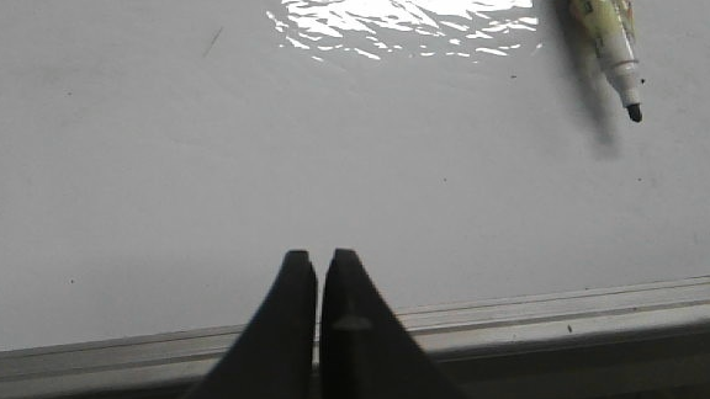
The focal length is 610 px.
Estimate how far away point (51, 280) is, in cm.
24.7
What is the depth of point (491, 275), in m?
0.268
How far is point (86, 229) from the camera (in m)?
0.255
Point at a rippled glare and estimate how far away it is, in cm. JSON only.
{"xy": [356, 4], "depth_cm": 30.4}
